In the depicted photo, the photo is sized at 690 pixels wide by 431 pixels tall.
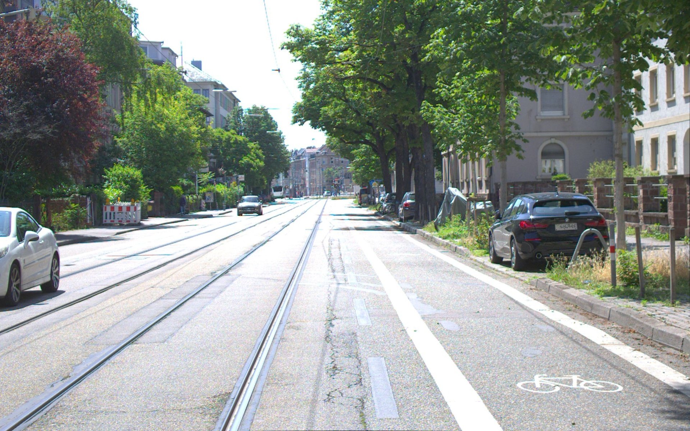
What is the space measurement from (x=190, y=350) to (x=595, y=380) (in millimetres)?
3904

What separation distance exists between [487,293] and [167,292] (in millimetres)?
4571

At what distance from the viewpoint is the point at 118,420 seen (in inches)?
311

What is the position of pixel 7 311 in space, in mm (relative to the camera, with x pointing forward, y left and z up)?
(15221, 4149, -1238)

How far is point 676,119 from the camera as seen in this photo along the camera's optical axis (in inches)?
2056

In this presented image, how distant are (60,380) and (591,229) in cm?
1200

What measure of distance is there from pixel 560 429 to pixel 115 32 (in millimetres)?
59600

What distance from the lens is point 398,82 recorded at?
5722 cm

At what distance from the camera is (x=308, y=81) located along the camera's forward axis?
73194 mm

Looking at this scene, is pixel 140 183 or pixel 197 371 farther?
pixel 140 183

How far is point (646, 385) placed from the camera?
924 centimetres

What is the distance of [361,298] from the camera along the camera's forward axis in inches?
648

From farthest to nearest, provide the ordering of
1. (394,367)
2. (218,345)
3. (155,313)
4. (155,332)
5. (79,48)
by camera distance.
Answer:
(79,48)
(155,313)
(155,332)
(218,345)
(394,367)

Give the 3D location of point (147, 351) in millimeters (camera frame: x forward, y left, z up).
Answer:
(11266, 1789, -1273)

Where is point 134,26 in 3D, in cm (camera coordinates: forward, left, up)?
(6300, 1066, 942)

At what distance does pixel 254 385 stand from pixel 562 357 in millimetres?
2923

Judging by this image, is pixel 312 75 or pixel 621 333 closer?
pixel 621 333

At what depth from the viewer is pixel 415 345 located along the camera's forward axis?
37.6ft

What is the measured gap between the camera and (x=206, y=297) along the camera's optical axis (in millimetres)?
17015

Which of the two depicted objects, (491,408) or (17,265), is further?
(17,265)

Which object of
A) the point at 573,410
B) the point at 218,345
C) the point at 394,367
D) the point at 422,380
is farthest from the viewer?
the point at 218,345

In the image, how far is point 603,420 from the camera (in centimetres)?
782

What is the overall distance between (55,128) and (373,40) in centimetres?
1308
